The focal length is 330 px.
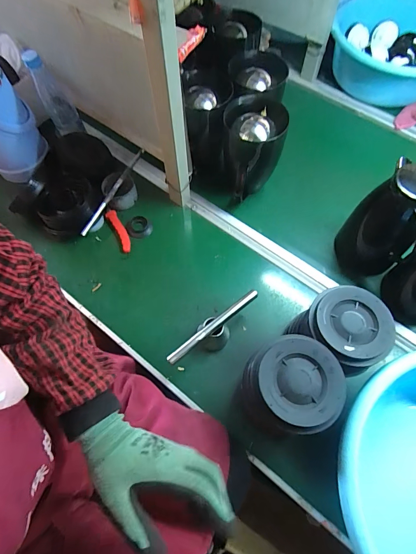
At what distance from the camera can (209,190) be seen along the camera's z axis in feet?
2.686

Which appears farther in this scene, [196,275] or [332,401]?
[196,275]

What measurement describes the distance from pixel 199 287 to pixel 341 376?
13.79 inches

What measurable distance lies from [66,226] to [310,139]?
0.626 metres

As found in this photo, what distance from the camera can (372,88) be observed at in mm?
765

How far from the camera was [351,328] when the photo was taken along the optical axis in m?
0.476

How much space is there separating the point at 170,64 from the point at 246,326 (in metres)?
0.469

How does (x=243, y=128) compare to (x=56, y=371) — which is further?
(x=243, y=128)

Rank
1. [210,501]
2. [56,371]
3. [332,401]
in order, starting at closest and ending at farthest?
[210,501] → [56,371] → [332,401]

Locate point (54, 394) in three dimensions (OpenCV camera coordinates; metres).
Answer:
(-0.158, 0.122, 0.339)

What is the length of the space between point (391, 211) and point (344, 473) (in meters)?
0.425

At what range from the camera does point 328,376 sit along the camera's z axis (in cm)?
43.1

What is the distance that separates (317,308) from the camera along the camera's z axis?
19.30 inches

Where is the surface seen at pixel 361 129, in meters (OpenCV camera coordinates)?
(0.383, -0.368, 0.817)

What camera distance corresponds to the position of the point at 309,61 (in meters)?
0.809

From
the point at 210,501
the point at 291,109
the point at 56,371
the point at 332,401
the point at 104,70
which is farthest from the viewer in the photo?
the point at 291,109

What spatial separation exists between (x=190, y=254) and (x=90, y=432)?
0.450 metres

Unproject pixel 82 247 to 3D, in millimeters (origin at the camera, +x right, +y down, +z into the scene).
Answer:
(-276, -64, 721)

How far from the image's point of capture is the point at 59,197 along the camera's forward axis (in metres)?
0.697

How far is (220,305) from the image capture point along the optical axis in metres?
0.692

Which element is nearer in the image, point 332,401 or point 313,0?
point 332,401

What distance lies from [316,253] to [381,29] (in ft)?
1.896

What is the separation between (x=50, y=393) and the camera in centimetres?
33.9
